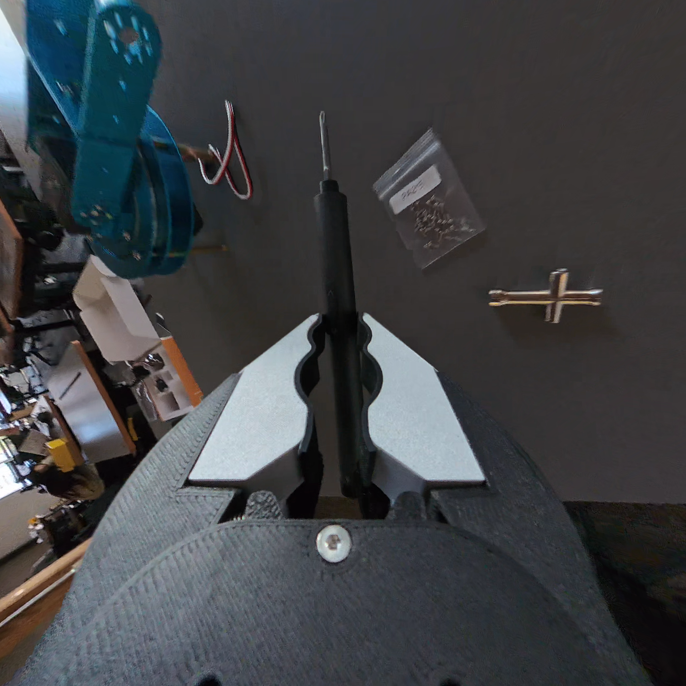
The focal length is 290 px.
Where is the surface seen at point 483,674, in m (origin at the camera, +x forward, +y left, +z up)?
(0.038, -0.018, -0.043)

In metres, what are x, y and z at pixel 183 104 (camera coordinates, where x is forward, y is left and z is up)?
(0.238, 0.132, 0.197)

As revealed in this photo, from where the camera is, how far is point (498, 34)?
0.128 metres

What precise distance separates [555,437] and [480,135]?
0.170 m

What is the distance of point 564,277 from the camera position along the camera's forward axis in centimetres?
13.7

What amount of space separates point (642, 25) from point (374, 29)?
0.115 metres

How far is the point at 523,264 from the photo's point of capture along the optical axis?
0.493ft

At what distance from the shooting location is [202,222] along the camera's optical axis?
24.7 cm

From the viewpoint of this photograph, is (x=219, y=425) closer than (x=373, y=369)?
Yes

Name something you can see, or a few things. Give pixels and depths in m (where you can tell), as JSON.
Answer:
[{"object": "dark table", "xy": [482, 74], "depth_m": 0.135}, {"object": "metal cross wrench", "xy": [549, 297], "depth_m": 0.143}, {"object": "red-and-white cable", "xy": [230, 167]}, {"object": "black screwdriver", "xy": [336, 259], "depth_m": 0.137}]

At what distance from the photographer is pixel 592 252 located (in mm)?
135

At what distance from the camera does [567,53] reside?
0.391 ft

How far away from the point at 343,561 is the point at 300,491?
12.53 inches

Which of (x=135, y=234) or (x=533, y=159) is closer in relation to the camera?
(x=533, y=159)

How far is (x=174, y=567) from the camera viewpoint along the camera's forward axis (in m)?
0.047

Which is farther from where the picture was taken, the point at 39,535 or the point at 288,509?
the point at 39,535

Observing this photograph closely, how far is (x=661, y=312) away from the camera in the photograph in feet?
0.423

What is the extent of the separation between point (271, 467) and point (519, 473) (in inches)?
2.22
